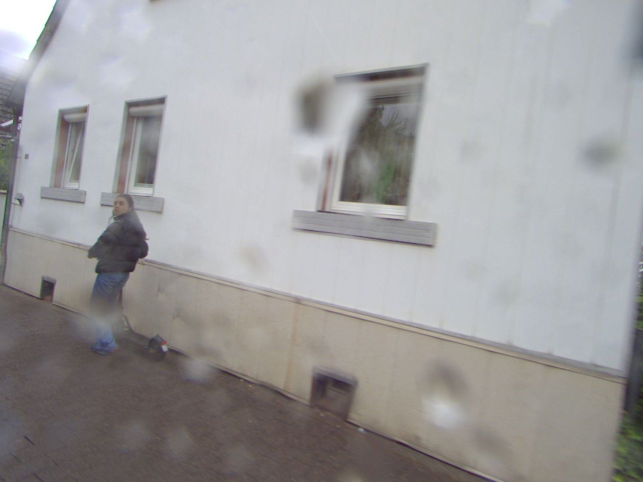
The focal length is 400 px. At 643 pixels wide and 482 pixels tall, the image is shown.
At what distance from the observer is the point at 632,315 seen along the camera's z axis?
243cm

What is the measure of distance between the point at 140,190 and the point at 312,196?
3061mm

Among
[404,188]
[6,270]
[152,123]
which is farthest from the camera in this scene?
[6,270]

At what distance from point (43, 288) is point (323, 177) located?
5389 millimetres

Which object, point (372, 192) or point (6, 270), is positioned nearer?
point (372, 192)

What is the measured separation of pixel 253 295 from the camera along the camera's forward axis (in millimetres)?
4044

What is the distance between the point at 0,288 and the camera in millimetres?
7176

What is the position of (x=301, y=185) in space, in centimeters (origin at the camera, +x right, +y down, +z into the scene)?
(-20, -53, 392)

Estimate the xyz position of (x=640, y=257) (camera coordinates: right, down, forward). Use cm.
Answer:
(199, 10, 245)

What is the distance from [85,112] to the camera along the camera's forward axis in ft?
21.1

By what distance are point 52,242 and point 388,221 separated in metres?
5.73

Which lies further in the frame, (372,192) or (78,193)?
(78,193)

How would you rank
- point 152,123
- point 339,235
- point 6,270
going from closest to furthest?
point 339,235
point 152,123
point 6,270

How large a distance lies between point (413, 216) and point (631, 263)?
1474 mm

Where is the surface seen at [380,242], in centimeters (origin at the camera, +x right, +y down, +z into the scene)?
(50, 1, 339)

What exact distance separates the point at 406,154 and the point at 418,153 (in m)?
0.65

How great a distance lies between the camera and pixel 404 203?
11.8 feet

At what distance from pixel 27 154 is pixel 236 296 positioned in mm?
5763

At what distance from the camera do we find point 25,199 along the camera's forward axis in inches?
281

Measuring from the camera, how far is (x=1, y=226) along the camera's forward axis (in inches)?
312

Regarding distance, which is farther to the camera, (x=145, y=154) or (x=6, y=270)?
(x=6, y=270)

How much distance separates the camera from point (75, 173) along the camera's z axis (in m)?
6.98

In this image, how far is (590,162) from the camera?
265 cm
